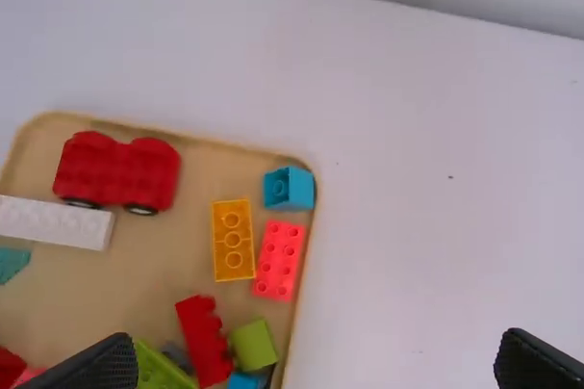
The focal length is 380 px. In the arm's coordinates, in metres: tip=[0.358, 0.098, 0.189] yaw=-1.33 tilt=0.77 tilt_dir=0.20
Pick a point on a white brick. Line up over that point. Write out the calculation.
White brick: at (55, 223)
Where the gripper would land: (308, 341)
Offset right in the picture ≈ -0.208 m
Offset up in the picture ≈ 0.091 m
Picture right, in the arm's axes = (cos(yaw), sin(yaw)) = (cos(-1.33), sin(-1.33)) = (0.238, -0.971)
Picture up, in the arm's axes = (-sin(yaw), cos(yaw)) = (0.971, 0.238)
Move = offset right * picture right + offset up * picture up = -0.208 * (0.238, -0.971) + 0.091 * (0.971, 0.238) = (0.039, 0.224) m
Target = tip + move = (0.358, 0.098) + (0.039, 0.224) = (0.397, 0.322) m
Length of the move = sqrt(0.039^2 + 0.224^2) = 0.227 m
Lined up before the move (within 0.02 m)? 0.227 >= 0.02, so no
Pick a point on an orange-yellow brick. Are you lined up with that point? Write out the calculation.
Orange-yellow brick: at (232, 240)
Where the gripper would land: (308, 341)
Offset right in the picture ≈ -0.061 m
Offset up in the picture ≈ 0.077 m
Picture right, in the arm's axes = (cos(yaw), sin(yaw)) = (cos(-1.33), sin(-1.33)) = (0.238, -0.971)
Picture up, in the arm's axes = (-sin(yaw), cos(yaw)) = (0.971, 0.238)
Move = offset right * picture right + offset up * picture up = -0.061 * (0.238, -0.971) + 0.077 * (0.971, 0.238) = (0.060, 0.078) m
Target = tip + move = (0.358, 0.098) + (0.060, 0.078) = (0.418, 0.176) m
Length of the move = sqrt(0.060^2 + 0.078^2) = 0.098 m
Lined up (within 0.02 m)? 0.098 >= 0.02, so no
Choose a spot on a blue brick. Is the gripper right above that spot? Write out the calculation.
Blue brick: at (289, 190)
Where the gripper would land: (308, 341)
Offset right in the picture ≈ -0.017 m
Offset up in the picture ≈ 0.116 m
Picture right, in the arm's axes = (cos(yaw), sin(yaw)) = (cos(-1.33), sin(-1.33)) = (0.238, -0.971)
Picture up, in the arm's axes = (-sin(yaw), cos(yaw)) = (0.971, 0.238)
Move = offset right * picture right + offset up * picture up = -0.017 * (0.238, -0.971) + 0.116 * (0.971, 0.238) = (0.109, 0.044) m
Target = tip + move = (0.358, 0.098) + (0.109, 0.044) = (0.467, 0.142) m
Length of the move = sqrt(0.109^2 + 0.044^2) = 0.118 m
Lined up (within 0.02 m)? 0.118 >= 0.02, so no
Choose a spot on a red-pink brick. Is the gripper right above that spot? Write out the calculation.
Red-pink brick: at (279, 261)
Where the gripper would land: (308, 341)
Offset right in the picture ≈ -0.024 m
Offset up in the picture ≈ 0.062 m
Picture right, in the arm's axes = (cos(yaw), sin(yaw)) = (cos(-1.33), sin(-1.33)) = (0.238, -0.971)
Picture up, in the arm's axes = (-sin(yaw), cos(yaw)) = (0.971, 0.238)
Move = offset right * picture right + offset up * picture up = -0.024 * (0.238, -0.971) + 0.062 * (0.971, 0.238) = (0.054, 0.038) m
Target = tip + move = (0.358, 0.098) + (0.054, 0.038) = (0.412, 0.136) m
Length of the move = sqrt(0.054^2 + 0.038^2) = 0.066 m
Lined up (within 0.02 m)? 0.066 >= 0.02, so no
